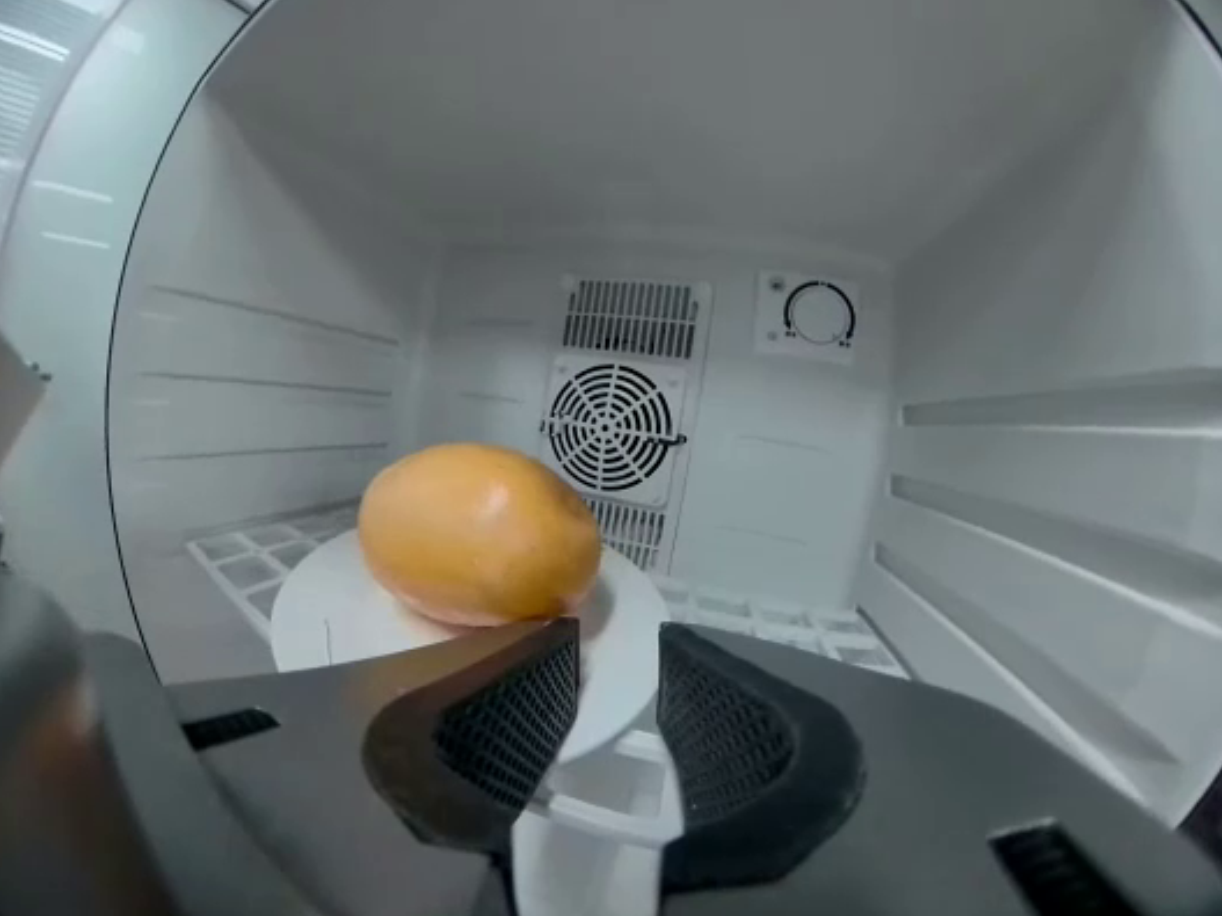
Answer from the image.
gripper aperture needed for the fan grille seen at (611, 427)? approx. 81 mm
